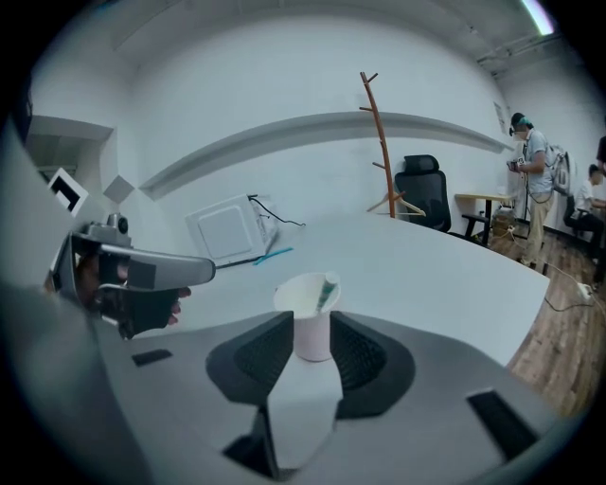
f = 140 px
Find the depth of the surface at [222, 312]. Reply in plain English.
I'd estimate 286 mm.
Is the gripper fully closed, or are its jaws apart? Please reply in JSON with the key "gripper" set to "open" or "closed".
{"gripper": "open"}
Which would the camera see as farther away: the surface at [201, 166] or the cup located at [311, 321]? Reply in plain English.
The surface at [201, 166] is further away.
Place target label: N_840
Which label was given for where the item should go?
The label given for the place target is N_840.
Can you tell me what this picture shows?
A wrist-mounted fisheye view shows a gripper at a pale cup on a white table, in a room with a coat rack, an office chair and people in the background.
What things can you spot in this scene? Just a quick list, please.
Cup, table, white boxy object, coat rack, office chair, people, gripper
